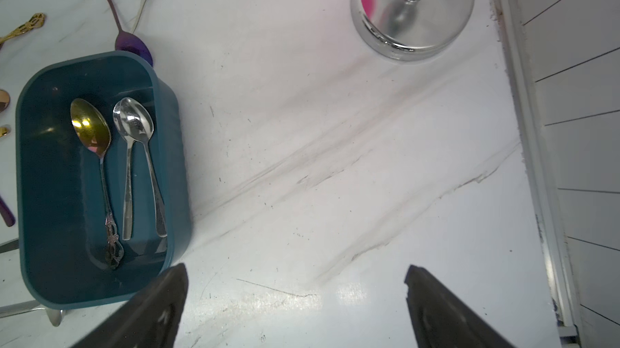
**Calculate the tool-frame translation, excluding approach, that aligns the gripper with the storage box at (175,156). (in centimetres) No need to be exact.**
left by 14 centimetres and down by 4 centimetres

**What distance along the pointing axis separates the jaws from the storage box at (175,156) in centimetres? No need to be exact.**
17 centimetres

